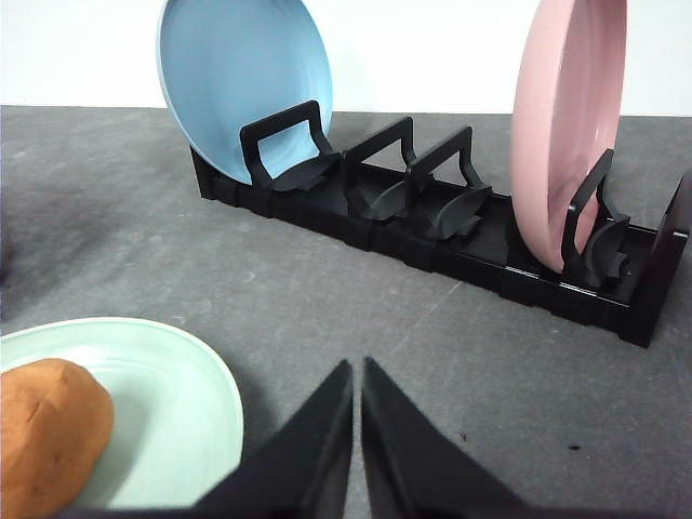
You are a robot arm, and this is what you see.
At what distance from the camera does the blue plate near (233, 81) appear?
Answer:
45.9 cm
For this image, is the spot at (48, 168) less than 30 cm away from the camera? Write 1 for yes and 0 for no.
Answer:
0
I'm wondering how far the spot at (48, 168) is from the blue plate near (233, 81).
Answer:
26.8 cm
